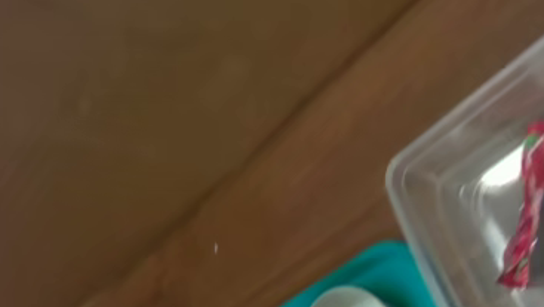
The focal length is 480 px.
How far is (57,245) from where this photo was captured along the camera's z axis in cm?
70.7

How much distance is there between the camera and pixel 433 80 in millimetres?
459

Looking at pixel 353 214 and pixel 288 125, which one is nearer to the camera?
pixel 353 214

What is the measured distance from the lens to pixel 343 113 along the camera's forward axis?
54.0cm

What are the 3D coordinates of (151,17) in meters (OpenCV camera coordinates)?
(-0.099, -0.114, 0.431)

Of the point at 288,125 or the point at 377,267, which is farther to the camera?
the point at 288,125

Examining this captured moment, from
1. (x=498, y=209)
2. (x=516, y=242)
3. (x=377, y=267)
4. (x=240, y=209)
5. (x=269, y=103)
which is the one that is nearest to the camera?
(x=516, y=242)

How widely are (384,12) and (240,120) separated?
0.205 m

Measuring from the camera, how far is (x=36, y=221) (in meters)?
0.643

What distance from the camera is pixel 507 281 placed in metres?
0.310

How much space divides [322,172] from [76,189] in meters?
0.295

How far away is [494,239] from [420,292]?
8.6 cm

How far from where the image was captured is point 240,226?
2.093 feet

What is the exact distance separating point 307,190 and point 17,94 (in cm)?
29.9

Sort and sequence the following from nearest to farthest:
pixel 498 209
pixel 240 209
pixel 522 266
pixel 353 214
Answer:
1. pixel 522 266
2. pixel 498 209
3. pixel 353 214
4. pixel 240 209

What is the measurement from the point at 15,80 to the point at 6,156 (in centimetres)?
11.1

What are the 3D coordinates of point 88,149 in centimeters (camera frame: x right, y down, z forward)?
(-19.5, -0.3, 55.0)

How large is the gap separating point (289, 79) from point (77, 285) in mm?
551

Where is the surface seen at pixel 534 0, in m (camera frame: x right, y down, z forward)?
(0.226, -0.132, 0.398)

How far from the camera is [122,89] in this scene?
49.2 centimetres

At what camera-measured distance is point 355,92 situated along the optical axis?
532mm

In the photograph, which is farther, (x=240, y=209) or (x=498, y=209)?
(x=240, y=209)

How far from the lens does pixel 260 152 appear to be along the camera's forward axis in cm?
63.5
